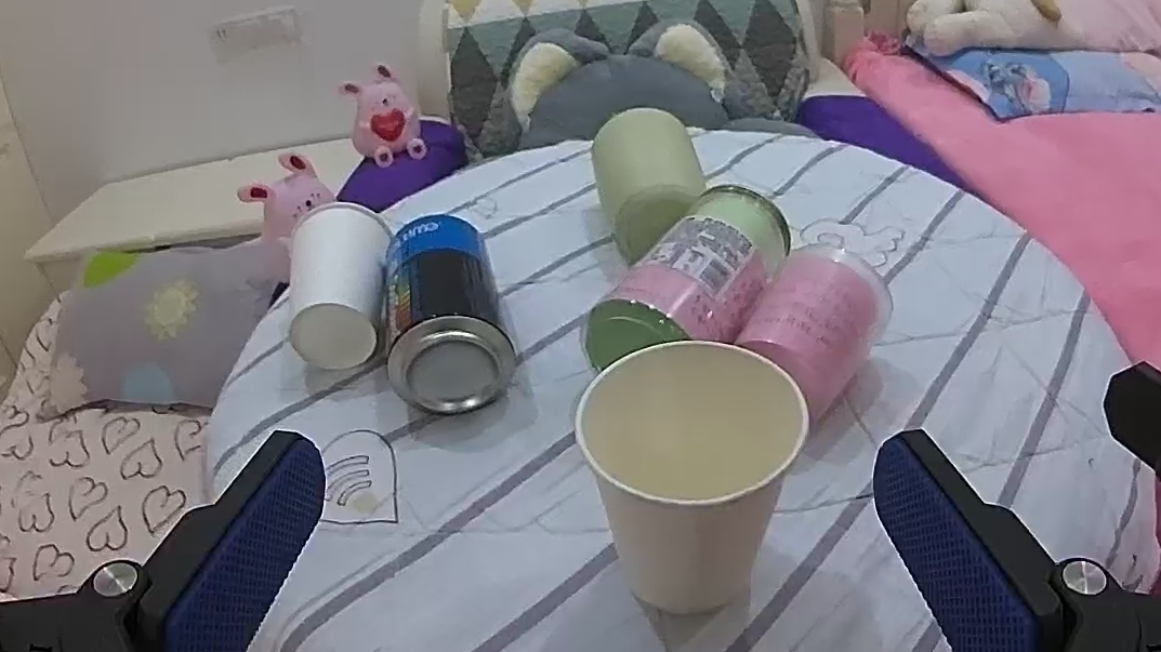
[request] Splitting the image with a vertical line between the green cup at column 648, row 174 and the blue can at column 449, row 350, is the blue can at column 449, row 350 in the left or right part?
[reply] Left.
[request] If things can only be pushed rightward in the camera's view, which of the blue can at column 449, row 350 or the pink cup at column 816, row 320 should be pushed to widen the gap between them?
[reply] The pink cup.
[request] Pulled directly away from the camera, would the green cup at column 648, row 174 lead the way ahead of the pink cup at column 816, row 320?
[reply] Yes.
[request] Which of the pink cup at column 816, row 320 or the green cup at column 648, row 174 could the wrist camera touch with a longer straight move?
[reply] The green cup.
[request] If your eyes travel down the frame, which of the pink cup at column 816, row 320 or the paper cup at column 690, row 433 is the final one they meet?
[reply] The paper cup.
